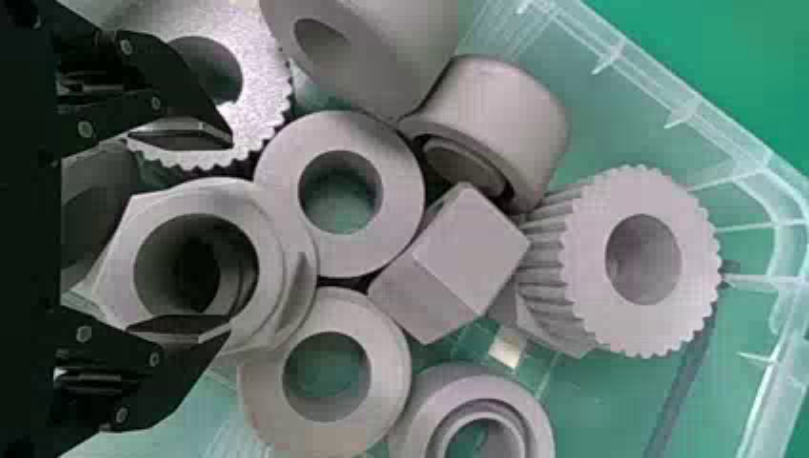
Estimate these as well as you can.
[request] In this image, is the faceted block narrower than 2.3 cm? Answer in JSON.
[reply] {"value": false}
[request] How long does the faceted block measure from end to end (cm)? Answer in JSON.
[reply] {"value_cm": 8.5}
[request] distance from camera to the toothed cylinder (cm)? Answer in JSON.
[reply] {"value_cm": 23.1}
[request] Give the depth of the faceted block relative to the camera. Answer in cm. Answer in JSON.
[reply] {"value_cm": 21.7}
